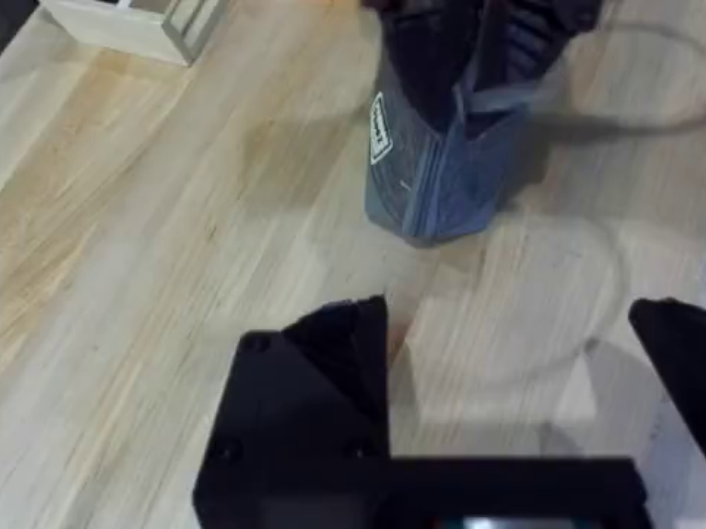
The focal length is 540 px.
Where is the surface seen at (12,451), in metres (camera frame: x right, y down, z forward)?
(-0.203, 0.112, 0.333)

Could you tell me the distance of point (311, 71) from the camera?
15.35 inches

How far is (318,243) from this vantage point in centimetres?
34.0

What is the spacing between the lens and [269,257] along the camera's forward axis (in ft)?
1.127

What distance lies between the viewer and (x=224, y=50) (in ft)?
1.357

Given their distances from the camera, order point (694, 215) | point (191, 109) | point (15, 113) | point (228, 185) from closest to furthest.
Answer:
1. point (694, 215)
2. point (228, 185)
3. point (191, 109)
4. point (15, 113)

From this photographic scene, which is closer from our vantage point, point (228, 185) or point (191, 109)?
point (228, 185)

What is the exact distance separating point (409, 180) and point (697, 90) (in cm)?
20.3

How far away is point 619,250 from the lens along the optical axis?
29.8 centimetres

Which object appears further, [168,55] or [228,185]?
[168,55]

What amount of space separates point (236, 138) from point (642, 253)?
273 millimetres

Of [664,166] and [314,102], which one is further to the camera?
[314,102]

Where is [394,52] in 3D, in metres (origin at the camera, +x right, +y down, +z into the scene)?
(0.017, -0.087, 0.219)

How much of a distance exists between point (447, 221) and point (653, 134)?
0.145 m

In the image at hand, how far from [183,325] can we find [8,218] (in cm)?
16.7

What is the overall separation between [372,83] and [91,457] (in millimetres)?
296

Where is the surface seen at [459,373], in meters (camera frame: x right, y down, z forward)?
(0.059, 0.061, 0.293)

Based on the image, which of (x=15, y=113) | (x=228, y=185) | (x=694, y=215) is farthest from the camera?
(x=15, y=113)

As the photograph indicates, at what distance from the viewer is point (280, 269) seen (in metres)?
0.339

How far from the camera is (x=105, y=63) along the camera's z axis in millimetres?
434

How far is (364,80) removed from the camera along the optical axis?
0.378m

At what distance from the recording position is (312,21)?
1.333ft

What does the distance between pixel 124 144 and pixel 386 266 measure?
0.218 meters
